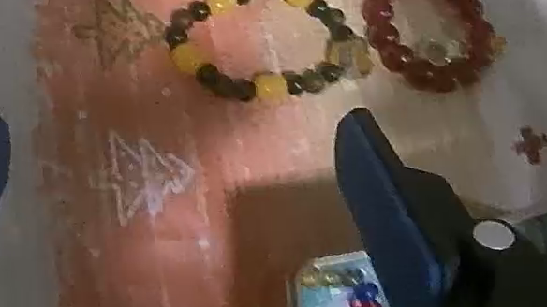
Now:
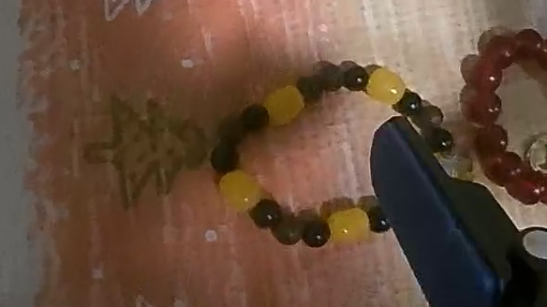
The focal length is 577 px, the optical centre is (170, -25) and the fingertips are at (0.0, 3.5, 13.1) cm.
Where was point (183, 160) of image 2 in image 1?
[146, 39]
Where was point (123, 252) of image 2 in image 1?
[100, 100]
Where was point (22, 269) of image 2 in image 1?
[23, 115]
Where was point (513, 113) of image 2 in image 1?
[405, 20]
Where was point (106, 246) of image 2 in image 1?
[88, 95]
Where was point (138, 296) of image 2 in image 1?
[111, 132]
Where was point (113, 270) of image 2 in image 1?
[93, 113]
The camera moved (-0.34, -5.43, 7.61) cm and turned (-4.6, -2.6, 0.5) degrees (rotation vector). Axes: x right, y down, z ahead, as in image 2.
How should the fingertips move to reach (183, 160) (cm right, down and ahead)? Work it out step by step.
Match in image 1: (146, 39)
Lens distortion: small
With the camera's turn undone = (146, 39) rotated by (4.6, 2.6, -0.5) degrees = (173, -8)
Disparity in y = -8 - 160 = -168 px
Pixels from centre = -8 - (-25) = 17 px
Depth = (focal length · move down - pixels from centre · move ahead) / disparity = (577 · (-5.43) - 17 · 7.61) / (-168) = (-3133.11 - 129.37) / (-168) = -3262.48 / (-168) = 19.4 cm
Right of the camera ≈ 0.5 cm
Down from the camera ≈ 6.5 cm
From the fingertips = (right, down, depth) - fingertips = (0.5, 6.5, 19.4) - (0.0, 3.5, 13.1) = (0.5, 3.0, 6.3) cm
Between the fingers? no
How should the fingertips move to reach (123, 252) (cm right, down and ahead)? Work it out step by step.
Match in image 1: (100, 100)
Lens distortion: too large to triangulate
Depth ≈ 17.2 cm
Right of the camera ≈ -1.5 cm
Down from the camera ≈ 9.0 cm
From the fingertips = (right, down, depth) - fingertips = (-1.5, 9.0, 17.2) - (0.0, 3.5, 13.1) = (-1.5, 5.5, 4.1) cm
Between the fingers? no
